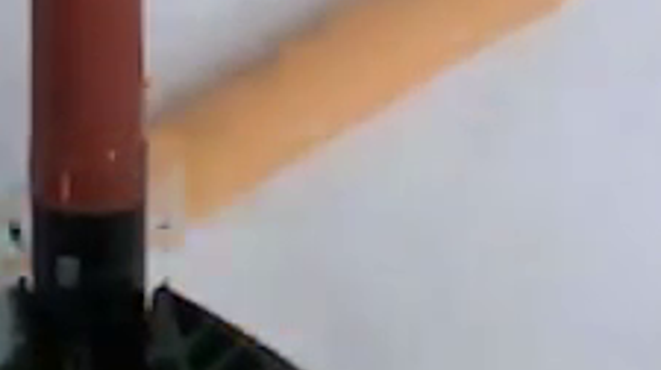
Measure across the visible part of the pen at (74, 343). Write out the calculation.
True span ≈ 1.0 cm
Edges: (30, 343), (145, 343)
Span in pixels = 145 - 30 = 115 px
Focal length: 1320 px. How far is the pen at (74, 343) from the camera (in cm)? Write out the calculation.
Distance = focal length · true span / span in pixels = 1320 · 1.0 / 115 = 11.5 cm
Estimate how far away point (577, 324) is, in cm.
15.7
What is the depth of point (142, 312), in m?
0.12
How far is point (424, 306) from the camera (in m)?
0.15
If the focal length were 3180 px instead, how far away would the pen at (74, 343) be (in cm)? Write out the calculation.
Distance = focal length · true span / span in pixels = 3180 · 1.0 / 115 = 27.7 cm
